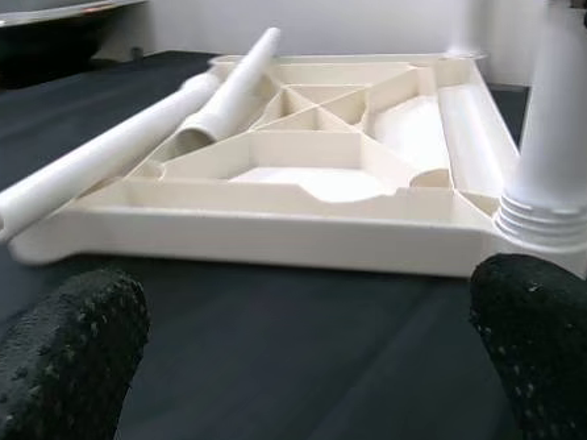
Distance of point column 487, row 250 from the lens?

Roughly 29.2 centimetres

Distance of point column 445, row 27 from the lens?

Roughly 74.3 centimetres

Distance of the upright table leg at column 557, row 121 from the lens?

Roughly 25.3 centimetres

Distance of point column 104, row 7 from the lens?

Roughly 92.0 centimetres

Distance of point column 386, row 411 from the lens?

Roughly 22.3 centimetres

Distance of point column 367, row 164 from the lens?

Roughly 42.1 centimetres

